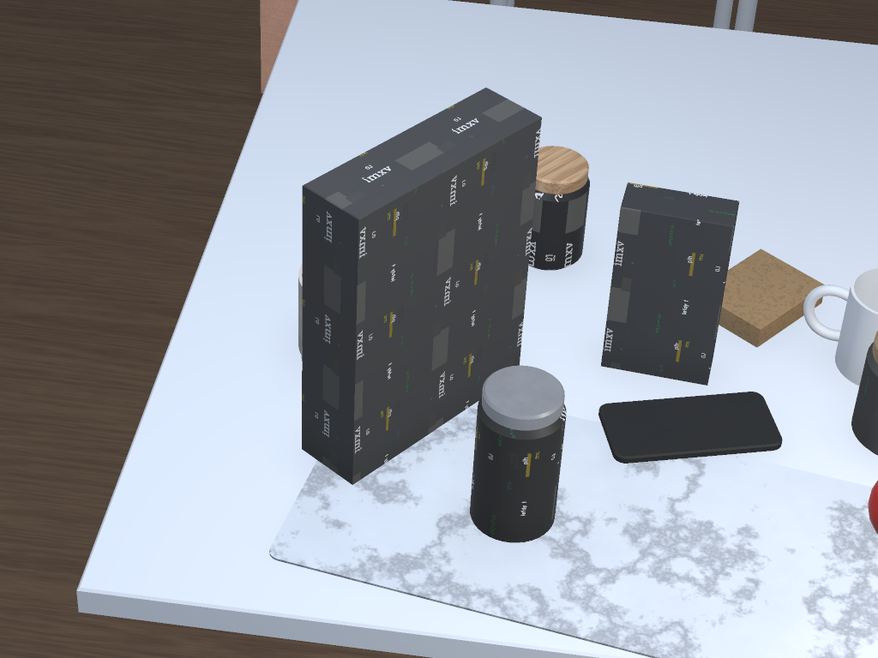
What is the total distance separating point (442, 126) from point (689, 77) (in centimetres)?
66.0

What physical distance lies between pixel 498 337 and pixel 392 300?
17.4 cm

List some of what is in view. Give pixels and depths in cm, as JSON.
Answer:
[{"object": "jar", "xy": [518, 454], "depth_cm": 154.0}]

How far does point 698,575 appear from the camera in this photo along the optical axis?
158.9 centimetres

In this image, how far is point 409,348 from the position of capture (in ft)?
5.31

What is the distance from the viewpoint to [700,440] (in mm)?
1702

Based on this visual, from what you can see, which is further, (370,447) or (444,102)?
(444,102)

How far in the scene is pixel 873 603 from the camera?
5.163 feet

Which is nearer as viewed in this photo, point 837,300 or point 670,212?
point 670,212

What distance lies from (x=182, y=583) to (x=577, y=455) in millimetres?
354

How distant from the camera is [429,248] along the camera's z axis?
1.57 m

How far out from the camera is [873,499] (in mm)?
1606

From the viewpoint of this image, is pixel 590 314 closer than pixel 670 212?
No

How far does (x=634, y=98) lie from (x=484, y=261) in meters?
0.56

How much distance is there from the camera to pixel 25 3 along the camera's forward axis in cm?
361.8

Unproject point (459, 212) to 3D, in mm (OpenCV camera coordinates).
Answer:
(16, -92, 1578)

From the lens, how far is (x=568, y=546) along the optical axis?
5.276 ft

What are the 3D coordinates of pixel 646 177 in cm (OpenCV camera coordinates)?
(20.8, -15.2, 202.3)
